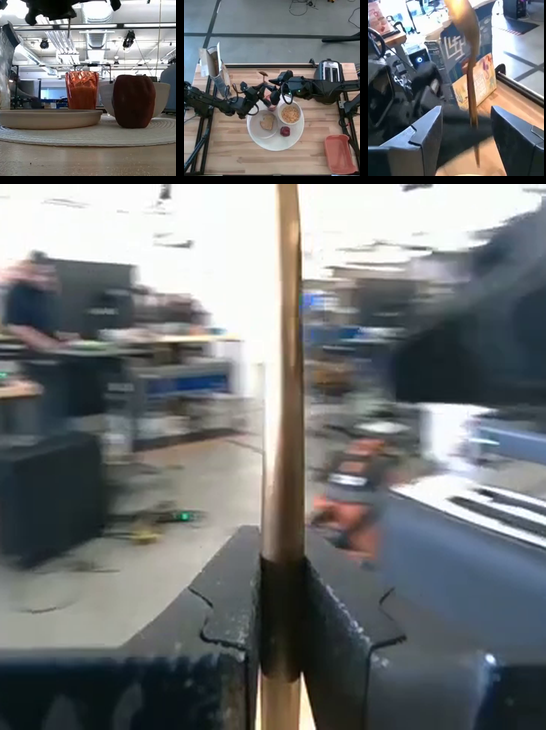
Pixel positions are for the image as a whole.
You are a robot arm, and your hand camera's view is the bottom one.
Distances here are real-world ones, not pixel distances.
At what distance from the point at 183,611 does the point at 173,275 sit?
4.81m

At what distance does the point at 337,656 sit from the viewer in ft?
0.22

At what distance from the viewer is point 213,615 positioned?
66 millimetres

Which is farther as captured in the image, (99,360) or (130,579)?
(99,360)

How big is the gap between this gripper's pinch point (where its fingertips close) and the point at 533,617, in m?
0.37

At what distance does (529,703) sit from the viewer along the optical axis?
3.8 cm

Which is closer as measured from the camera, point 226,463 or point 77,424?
point 77,424

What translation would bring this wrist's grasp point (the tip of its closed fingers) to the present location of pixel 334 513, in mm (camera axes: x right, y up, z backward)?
(284, -250, -2255)

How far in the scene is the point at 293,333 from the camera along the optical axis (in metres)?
0.09

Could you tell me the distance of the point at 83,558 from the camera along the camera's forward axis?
2.46 m

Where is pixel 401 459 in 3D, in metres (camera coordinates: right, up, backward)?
(0.690, -0.013, -2.752)

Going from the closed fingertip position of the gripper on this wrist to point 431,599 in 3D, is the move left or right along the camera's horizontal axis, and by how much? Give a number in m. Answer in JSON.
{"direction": "right", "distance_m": 0.149}

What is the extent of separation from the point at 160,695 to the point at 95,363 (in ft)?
11.69

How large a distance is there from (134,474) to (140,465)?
238mm

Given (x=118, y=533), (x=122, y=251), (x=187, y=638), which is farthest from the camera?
(x=122, y=251)

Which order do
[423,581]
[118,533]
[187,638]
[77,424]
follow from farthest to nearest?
[77,424]
[118,533]
[423,581]
[187,638]

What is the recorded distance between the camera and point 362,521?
2149 millimetres

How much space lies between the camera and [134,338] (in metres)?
3.21

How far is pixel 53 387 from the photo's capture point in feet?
10.11

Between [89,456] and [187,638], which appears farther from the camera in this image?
[89,456]

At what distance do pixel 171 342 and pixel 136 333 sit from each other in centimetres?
83.4

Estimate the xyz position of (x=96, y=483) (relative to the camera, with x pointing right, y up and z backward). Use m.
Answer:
(-0.965, -0.145, -2.603)

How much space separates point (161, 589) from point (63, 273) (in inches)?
77.07

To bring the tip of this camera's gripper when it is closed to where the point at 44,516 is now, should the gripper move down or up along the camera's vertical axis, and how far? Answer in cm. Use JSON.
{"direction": "down", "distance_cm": 27.5}

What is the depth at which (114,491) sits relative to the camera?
11.244ft

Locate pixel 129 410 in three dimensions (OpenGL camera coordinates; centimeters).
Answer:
(-106.2, 34.1, -355.1)

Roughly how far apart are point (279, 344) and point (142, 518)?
3.05 meters
